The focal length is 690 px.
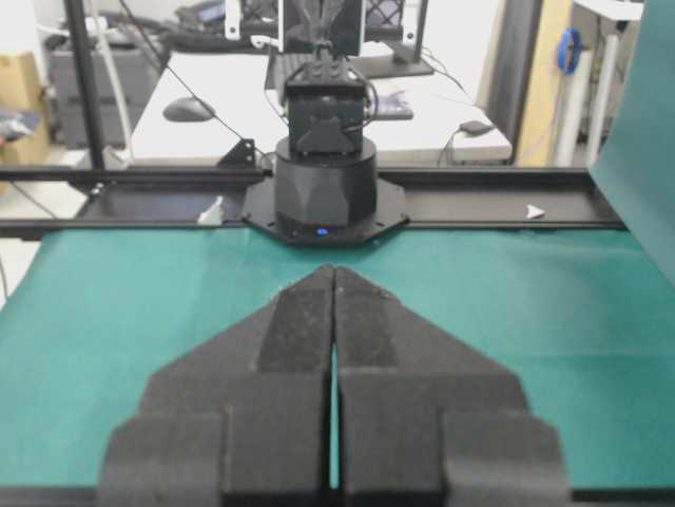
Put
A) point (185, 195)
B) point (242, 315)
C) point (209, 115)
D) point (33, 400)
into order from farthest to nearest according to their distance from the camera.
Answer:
point (209, 115), point (185, 195), point (242, 315), point (33, 400)

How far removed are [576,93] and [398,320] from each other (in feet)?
6.50

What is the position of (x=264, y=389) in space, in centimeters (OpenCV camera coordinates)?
(-0.9, 1.7, 9.1)

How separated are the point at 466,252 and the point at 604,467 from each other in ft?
1.07

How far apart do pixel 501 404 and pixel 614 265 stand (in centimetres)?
73.2

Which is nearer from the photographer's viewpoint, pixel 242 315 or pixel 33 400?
pixel 33 400

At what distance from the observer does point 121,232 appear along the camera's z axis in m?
0.81

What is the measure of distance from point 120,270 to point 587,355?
0.48 metres

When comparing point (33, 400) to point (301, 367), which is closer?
point (301, 367)

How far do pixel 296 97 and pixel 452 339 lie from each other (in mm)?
652

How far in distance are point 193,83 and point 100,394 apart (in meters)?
0.95

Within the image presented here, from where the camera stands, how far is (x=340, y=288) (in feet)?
0.44

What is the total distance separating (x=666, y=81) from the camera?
681mm

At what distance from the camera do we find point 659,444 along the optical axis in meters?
0.52

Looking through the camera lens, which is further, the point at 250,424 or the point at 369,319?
the point at 369,319

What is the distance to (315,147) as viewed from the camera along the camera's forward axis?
29.85 inches

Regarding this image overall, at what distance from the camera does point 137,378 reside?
58.2 centimetres

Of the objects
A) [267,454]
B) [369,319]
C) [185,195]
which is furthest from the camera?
[185,195]

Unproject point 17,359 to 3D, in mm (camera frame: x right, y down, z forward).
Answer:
(-279, 85, 605)

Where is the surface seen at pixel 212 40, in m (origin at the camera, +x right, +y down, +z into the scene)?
(-0.287, -0.529, 1.628)

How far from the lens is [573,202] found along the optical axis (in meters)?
0.90

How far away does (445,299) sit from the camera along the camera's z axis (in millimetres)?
696

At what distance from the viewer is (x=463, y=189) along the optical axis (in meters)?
0.94
